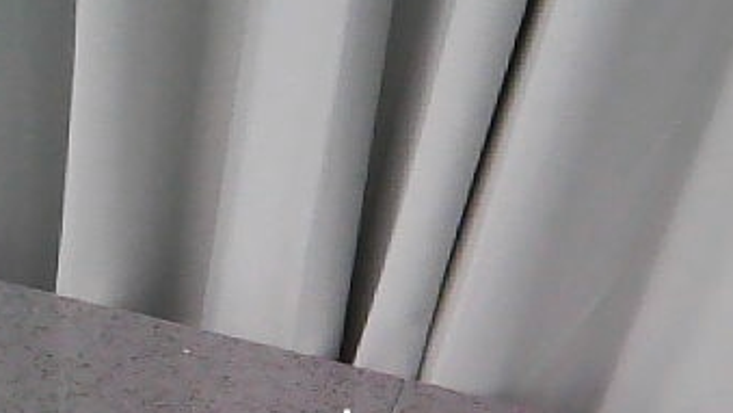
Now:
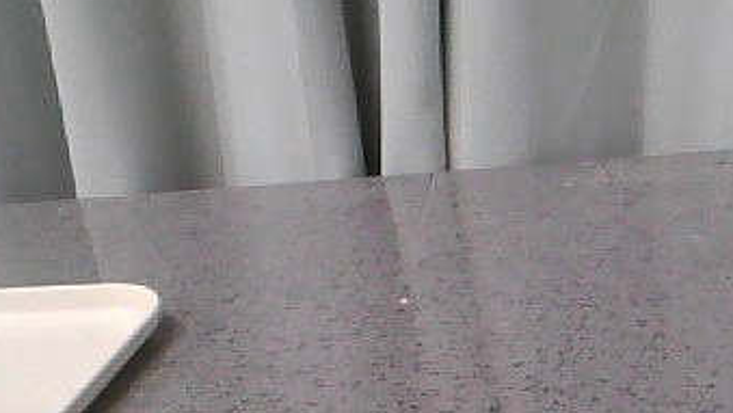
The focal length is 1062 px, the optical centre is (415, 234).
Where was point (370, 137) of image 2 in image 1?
[353, 326]
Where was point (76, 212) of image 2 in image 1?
[51, 324]
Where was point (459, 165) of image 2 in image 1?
[430, 378]
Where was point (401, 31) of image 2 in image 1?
[412, 251]
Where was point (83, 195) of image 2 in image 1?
[62, 293]
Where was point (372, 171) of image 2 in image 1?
[346, 360]
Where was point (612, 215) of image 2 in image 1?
out of view
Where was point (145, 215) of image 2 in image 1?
[118, 355]
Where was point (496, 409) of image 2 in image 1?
out of view
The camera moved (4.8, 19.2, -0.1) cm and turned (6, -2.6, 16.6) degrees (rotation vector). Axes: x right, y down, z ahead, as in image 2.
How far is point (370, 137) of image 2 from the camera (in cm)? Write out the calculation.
Same point in image 1: (353, 326)
Lens distortion: small
Without the rotation = (353, 326) rotated by (-6, 2.6, -16.6) degrees = (445, 445)
Disparity in y = 445 - 137 = 308 px
Pixels from centre = 445 - 234 = 211 px
Depth = (focal length * move down - pixels from centre * move ahead) / disparity = (1062 * 19.2 - 211 * (-0.1)) / 308 = (20390.4 - (-21.1)) / 308 = 20411.5 / 308 = 66.3 cm
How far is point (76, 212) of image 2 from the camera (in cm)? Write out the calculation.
Same point in image 1: (51, 324)
Lens distortion: small
Without the rotation = (51, 324) rotated by (-6, 2.6, -16.6) degrees = (154, 529)
Disparity in y = 529 - 212 = 317 px
Pixels from centre = 529 - 234 = 295 px
Depth = (focal length * move down - pixels from centre * move ahead) / disparity = (1062 * 19.2 - 295 * (-0.1)) / 317 = (20390.4 - (-29.5)) / 317 = 20419.9 / 317 = 64.4 cm
